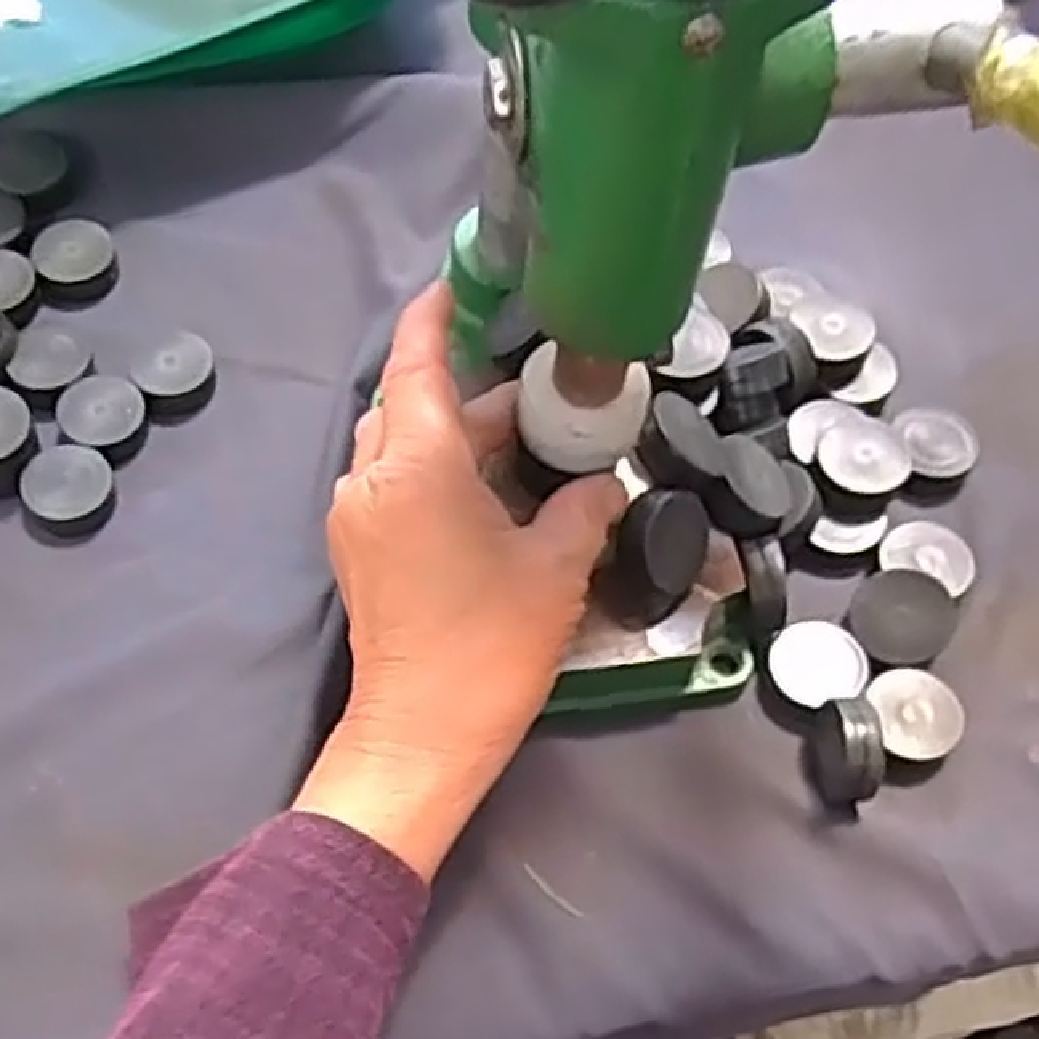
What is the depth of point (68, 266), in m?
0.472
